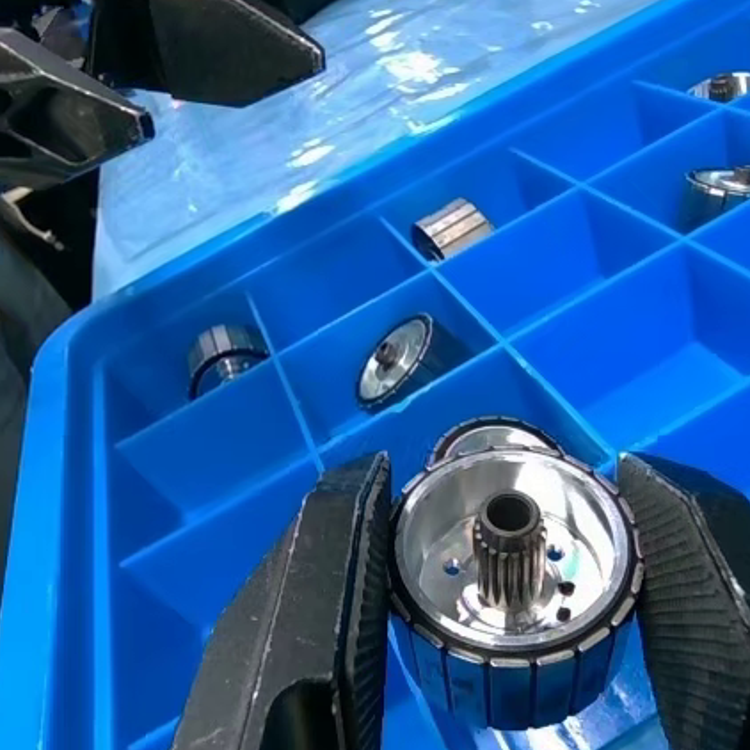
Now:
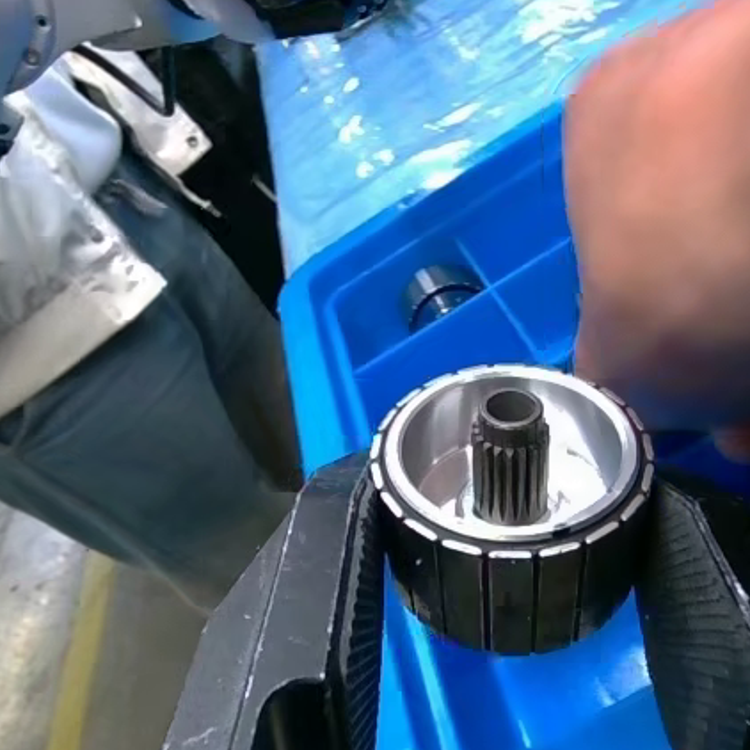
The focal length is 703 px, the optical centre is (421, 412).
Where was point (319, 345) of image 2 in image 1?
[63, 417]
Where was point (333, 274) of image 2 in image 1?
[104, 333]
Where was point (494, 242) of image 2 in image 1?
[296, 302]
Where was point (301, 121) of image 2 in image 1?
[137, 156]
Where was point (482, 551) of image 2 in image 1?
moved
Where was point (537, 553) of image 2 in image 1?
moved
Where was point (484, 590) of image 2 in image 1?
on the gripper
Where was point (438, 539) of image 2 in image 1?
moved
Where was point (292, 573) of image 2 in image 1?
on the gripper
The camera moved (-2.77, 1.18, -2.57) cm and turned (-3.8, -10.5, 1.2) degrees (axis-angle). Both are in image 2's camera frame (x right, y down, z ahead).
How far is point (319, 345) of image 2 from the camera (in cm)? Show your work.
Same point in image 1: (63, 417)
Lens distortion: small
Without the rotation = (63, 417) rotated by (3.8, 10.5, -1.2) degrees = (212, 377)
Parallax in x = 212 - 319 = -107 px
Pixels from centre = 212 - 421 = -209 px
Depth = (focal length * move right - pixels from centre * move ahead) / parallax = (703 * (-2.77) - (-209) * (-2.57)) / (-107) = (-1947.31 - 537.13) / (-107) = -2484.44 / (-107) = 23.2 cm
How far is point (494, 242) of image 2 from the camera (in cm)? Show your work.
Same point in image 1: (296, 302)
Lens distortion: small
Without the rotation = (296, 302) rotated by (3.8, 10.5, -1.2) degrees = (423, 257)
Parallax in x = 423 - 494 = -71 px
Pixels from centre = 423 - 421 = 2 px
Depth = (focal length * move right - pixels from centre * move ahead) / parallax = (703 * (-2.77) - 2 * (-2.57)) / (-71) = (-1947.31 - (-5.14)) / (-71) = -1942.17 / (-71) = 27.4 cm
